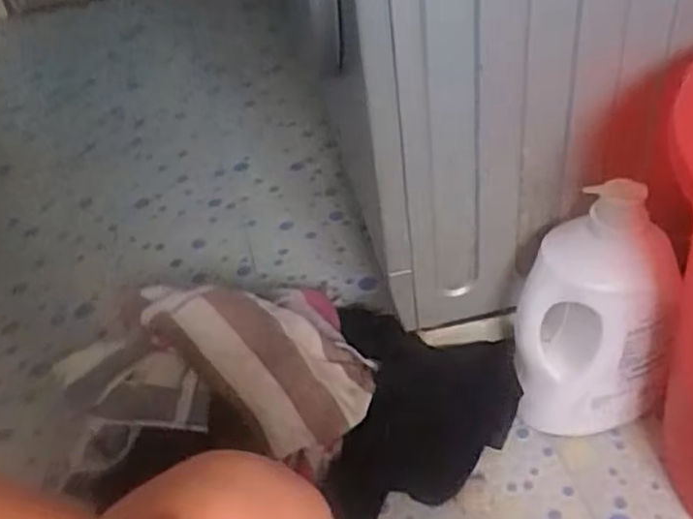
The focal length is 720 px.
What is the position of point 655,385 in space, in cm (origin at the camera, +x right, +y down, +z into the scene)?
(37.4, 15.3, 84.8)

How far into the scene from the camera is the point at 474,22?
3.121 feet

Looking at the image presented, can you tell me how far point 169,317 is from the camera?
89.5cm

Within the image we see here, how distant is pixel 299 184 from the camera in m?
1.376

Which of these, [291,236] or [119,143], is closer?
[291,236]

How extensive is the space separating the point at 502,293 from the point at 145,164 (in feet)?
2.790

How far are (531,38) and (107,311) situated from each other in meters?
0.776

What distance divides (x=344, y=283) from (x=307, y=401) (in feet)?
1.153

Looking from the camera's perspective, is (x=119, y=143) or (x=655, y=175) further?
(x=119, y=143)

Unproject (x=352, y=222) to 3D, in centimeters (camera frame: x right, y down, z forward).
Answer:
(1.1, -6.5, 125.2)

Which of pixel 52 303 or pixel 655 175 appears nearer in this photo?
pixel 655 175

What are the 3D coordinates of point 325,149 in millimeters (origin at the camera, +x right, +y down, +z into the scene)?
(-42, -220, 1438)

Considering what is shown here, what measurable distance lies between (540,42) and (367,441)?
0.582 meters

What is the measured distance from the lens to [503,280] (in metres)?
0.880

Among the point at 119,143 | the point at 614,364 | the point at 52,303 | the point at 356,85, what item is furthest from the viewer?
the point at 119,143

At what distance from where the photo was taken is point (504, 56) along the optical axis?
1.009m

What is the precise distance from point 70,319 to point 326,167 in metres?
0.549

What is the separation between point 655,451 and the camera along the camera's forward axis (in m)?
0.850

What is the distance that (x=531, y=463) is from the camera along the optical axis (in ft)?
2.876

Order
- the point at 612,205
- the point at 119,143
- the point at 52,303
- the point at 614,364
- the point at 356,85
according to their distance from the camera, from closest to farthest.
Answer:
the point at 612,205 → the point at 614,364 → the point at 52,303 → the point at 356,85 → the point at 119,143

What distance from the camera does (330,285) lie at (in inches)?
46.33

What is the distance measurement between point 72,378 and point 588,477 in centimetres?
65.0

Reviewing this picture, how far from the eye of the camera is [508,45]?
0.982 meters
